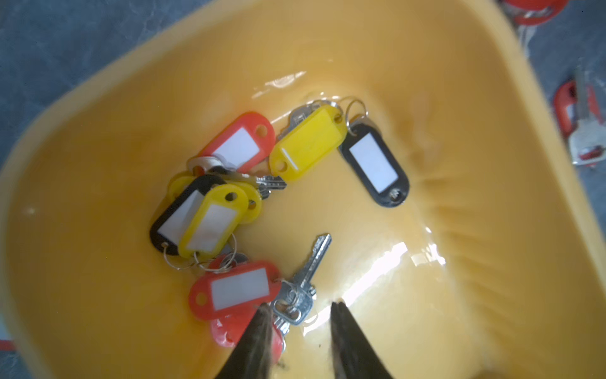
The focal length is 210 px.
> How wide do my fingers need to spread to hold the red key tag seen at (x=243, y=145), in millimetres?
31 mm
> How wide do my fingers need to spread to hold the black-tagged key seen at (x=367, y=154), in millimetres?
22 mm
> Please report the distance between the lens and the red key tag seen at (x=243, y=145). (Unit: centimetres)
11 cm or so.
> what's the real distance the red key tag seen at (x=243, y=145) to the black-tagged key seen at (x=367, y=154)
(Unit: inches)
About 3 in.
